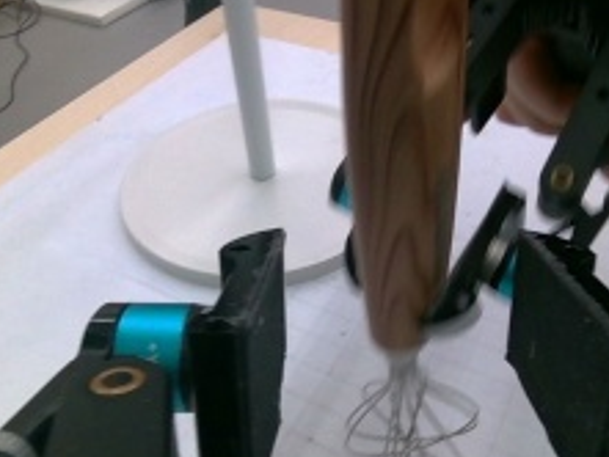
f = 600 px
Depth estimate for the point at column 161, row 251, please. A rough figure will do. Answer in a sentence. In this image, the depth of the point at column 161, row 251 is roughly 16 inches.
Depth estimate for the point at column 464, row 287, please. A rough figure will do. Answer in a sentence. In this image, the depth of the point at column 464, row 287 is roughly 6 inches.
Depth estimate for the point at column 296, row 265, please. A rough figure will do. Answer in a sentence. In this image, the depth of the point at column 296, row 265 is roughly 15 inches.
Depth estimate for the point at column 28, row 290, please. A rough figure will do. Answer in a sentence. In this image, the depth of the point at column 28, row 290 is roughly 16 inches.
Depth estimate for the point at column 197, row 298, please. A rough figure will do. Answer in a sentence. In this image, the depth of the point at column 197, row 298 is roughly 15 inches.
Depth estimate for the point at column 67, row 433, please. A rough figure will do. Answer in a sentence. In this image, the depth of the point at column 67, row 433 is roughly 2 inches.
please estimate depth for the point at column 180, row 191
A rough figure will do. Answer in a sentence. The point at column 180, row 191 sits 17 inches from the camera.
